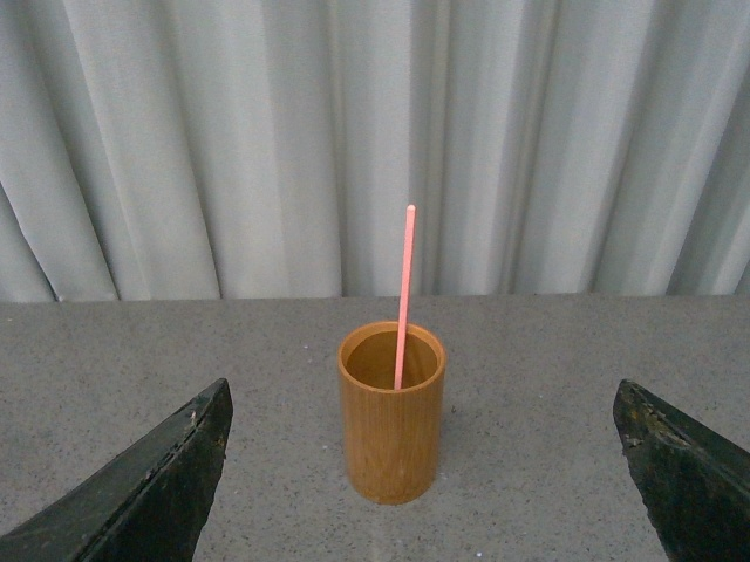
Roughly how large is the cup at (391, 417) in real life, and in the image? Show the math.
Real span: about 14.8 cm
Endpoints: (391, 321), (391, 504)
Apparent span = 504 - 321 = 183 px
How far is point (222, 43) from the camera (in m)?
0.491
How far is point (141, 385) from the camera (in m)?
0.499
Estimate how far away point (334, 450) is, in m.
0.424
